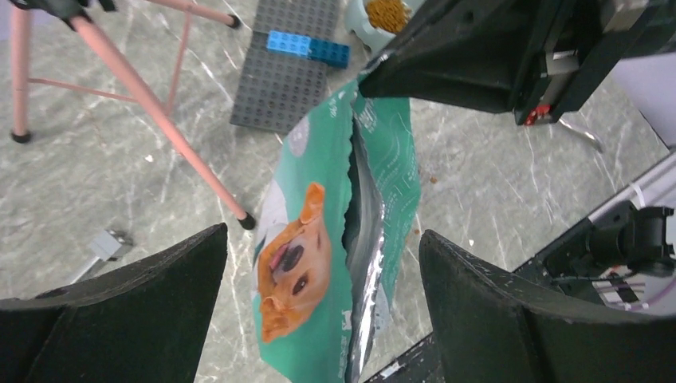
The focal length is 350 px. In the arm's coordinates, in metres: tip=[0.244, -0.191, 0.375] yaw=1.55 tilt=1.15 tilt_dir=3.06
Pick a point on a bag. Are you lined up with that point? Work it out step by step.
Bag: pixel (343, 211)
Going straight down, the gripper lands at: (296, 268)
Error right in the image ≈ 0.010 m
Error up in the image ≈ 0.011 m
Image right, in the arm's axes = (cos(yaw), sin(yaw)) = (cos(1.55), sin(1.55)) = (0.021, 1.000)
Image up, in the arm's axes = (-sin(yaw), cos(yaw)) = (-1.000, 0.021)
Move = error right × image right + error up × image up = 0.010 × (0.021, 1.000) + 0.011 × (-1.000, 0.021) = (-0.011, 0.010) m
Goal = tip + move = (0.244, -0.191) + (-0.011, 0.010) = (0.233, -0.181) m
Length of the move = √((-0.011)² + 0.010²) = 0.015 m
Lined up (within 0.02 m)? 0.015 < 0.02, so yes
